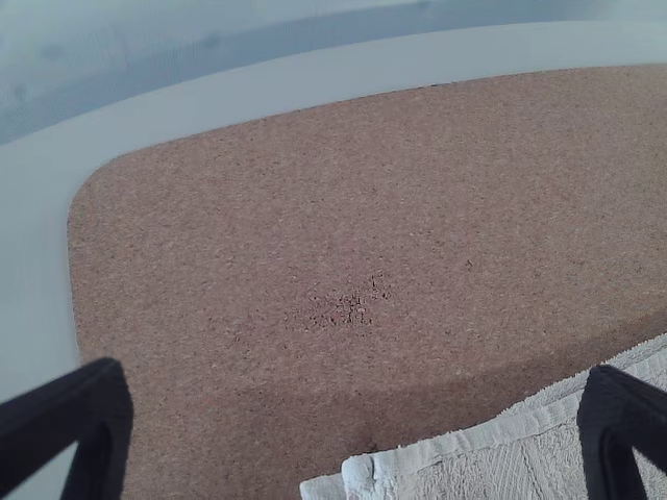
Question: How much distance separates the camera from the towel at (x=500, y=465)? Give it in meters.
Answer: From where the picture was taken, the towel at (x=500, y=465) is about 0.173m away.

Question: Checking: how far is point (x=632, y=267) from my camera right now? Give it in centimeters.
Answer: Point (x=632, y=267) sits 27.4cm from the camera.

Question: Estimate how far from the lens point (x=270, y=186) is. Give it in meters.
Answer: From where the picture was taken, point (x=270, y=186) is about 0.283m away.

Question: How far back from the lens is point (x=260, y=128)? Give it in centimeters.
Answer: The range from the camera to point (x=260, y=128) is 30.0cm.

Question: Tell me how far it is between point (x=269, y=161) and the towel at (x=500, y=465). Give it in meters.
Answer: A straight line from point (x=269, y=161) to the towel at (x=500, y=465) would be 0.190m long.

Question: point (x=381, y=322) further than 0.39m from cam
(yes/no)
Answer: No.

